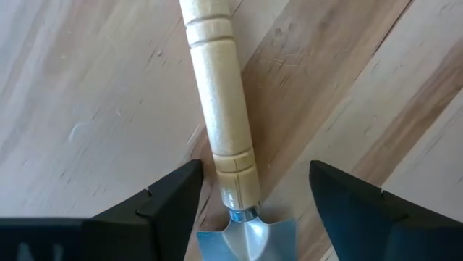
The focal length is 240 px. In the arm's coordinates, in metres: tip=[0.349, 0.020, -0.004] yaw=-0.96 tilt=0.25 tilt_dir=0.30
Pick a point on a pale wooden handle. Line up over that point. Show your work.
Pale wooden handle: pixel (206, 13)
Where the gripper would land: (254, 173)
Gap right in the picture ≈ -0.020 m
Gap up in the picture ≈ 0.060 m
Picture right, in the arm's axes = (cos(yaw), sin(yaw)) = (cos(-0.96), sin(-0.96)) = (0.574, -0.819)
Picture up, in the arm's axes = (-sin(yaw), cos(yaw)) = (0.819, 0.574)
Move = gap right · picture right + gap up · picture up = -0.020 · (0.574, -0.819) + 0.060 · (0.819, 0.574) = (0.038, 0.051) m
New position = tip + move = (0.349, 0.020) + (0.038, 0.051) = (0.387, 0.071) m
Distance to move = √(0.038² + 0.051²) = 0.064 m
Lined up to begin with (within 0.02 m)? 0.064 ≥ 0.02, so no
